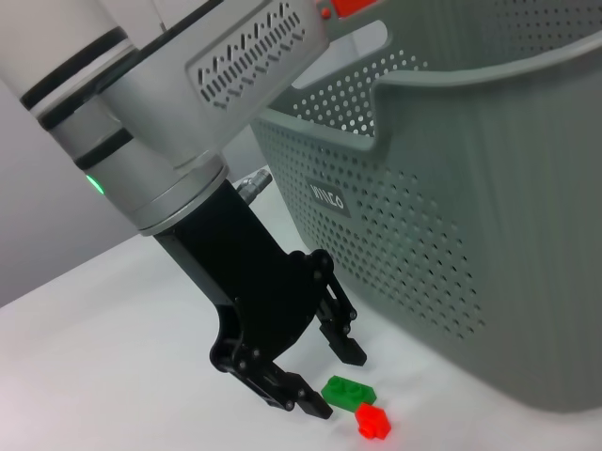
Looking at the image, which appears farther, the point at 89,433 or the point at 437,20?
the point at 437,20

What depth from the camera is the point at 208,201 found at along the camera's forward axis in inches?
10.27

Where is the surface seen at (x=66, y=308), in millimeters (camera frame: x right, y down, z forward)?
(-258, 86, 617)

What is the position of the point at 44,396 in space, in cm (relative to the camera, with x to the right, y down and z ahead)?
(-22.3, 14.3, 48.9)

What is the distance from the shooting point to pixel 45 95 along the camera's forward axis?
0.730 feet

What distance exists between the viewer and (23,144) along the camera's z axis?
2.449ft

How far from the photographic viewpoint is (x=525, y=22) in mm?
488

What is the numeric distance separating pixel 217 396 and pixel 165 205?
0.211m

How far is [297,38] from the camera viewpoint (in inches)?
9.88

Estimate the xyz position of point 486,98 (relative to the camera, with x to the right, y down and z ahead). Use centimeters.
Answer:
(6.4, -4.6, 20.4)

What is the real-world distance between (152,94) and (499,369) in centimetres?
22.2

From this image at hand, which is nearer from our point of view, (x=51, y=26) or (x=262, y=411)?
(x=51, y=26)

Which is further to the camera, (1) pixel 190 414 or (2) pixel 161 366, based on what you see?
(2) pixel 161 366

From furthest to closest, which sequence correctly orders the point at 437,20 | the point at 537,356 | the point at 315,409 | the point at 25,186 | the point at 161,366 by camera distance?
the point at 25,186
the point at 437,20
the point at 161,366
the point at 315,409
the point at 537,356

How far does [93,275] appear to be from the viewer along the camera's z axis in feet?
2.181

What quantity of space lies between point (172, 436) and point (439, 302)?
207 millimetres

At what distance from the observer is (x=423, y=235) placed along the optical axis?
0.959ft

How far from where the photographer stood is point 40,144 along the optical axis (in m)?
0.753

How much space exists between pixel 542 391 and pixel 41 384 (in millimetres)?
417

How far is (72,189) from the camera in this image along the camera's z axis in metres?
0.791

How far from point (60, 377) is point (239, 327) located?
11.64 inches

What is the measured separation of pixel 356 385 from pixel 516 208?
0.174m

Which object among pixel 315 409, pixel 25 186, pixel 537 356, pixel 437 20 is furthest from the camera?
pixel 25 186
